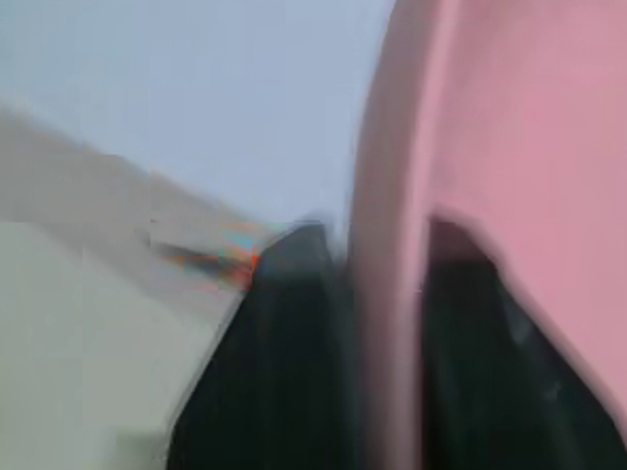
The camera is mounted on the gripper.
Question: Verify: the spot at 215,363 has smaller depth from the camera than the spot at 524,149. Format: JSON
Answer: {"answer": true}

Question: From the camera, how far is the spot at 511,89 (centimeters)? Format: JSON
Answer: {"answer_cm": 12}

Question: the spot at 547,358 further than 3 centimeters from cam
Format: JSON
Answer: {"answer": true}

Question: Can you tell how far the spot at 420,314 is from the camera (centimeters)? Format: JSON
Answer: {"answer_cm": 7}

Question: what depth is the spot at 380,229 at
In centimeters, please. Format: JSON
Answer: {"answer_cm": 7}

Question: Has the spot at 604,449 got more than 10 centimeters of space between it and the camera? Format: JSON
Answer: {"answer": false}

